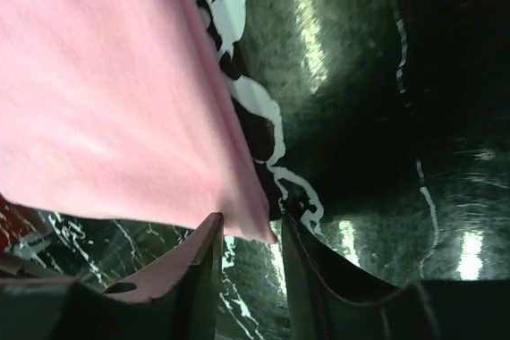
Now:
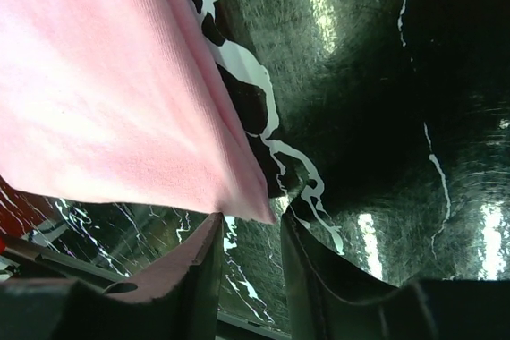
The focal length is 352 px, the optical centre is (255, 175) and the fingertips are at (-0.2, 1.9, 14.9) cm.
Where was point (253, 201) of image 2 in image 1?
[256, 220]
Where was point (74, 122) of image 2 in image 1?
[84, 140]
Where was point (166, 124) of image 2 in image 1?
[180, 148]
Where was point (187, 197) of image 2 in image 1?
[191, 215]
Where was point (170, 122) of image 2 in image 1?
[184, 146]
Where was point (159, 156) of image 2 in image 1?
[168, 176]
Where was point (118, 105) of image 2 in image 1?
[132, 127]
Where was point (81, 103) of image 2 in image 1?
[94, 123]
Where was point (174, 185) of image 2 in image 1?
[181, 204]
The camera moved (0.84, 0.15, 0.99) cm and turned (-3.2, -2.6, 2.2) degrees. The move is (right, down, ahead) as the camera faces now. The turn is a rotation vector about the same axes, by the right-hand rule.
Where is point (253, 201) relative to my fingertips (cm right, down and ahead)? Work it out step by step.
Match in image 1: (256, 220)
Lens distortion: small
Without the rotation = (256, 220) rotated by (3.2, 2.6, -2.2) degrees = (273, 200)
Parallax in x = 273 - 253 = 20 px
Pixels from centre = 273 - 255 = 18 px
Depth = (focal length * move right - pixels from centre * move ahead) / parallax = (352 * 0.84 - 18 * 0.99) / 20 = (295.68 - 17.82) / 20 = 277.86 / 20 = 13.9 cm
Right of the camera = (x - centre x) * depth / focal length = (253 - 255) * 13.9 / 352 = -0.1 cm
Down from the camera = (y - centre y) * depth / focal length = (201 - 175) * 13.9 / 352 = 1.0 cm
From the fingertips = (right, down, depth) - fingertips = (-0.1, 1.0, 13.9) - (-0.2, 1.9, 14.9) = (0.1, -0.9, -1.0) cm
Between the fingers? maybe
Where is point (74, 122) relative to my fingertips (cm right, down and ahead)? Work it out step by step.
Match in image 1: (84, 140)
Lens distortion: small
Without the rotation = (84, 140) rotated by (3.2, 2.6, -2.2) degrees = (101, 127)
Parallax in x = 101 - 74 = 27 px
Pixels from centre = 101 - 255 = -154 px
Depth = (focal length * move right - pixels from centre * move ahead) / parallax = (352 * 0.84 - (-154) * 0.99) / 27 = (295.68 - (-152.46)) / 27 = 448.14 / 27 = 16.6 cm
Right of the camera = (x - centre x) * depth / focal length = (74 - 255) * 16.6 / 352 = -8.5 cm
Down from the camera = (y - centre y) * depth / focal length = (122 - 175) * 16.6 / 352 = -2.5 cm
From the fingertips = (right, down, depth) - fingertips = (-8.5, -2.5, 16.6) - (-0.2, 1.9, 14.9) = (-8.3, -4.4, 1.7) cm
Between the fingers? no
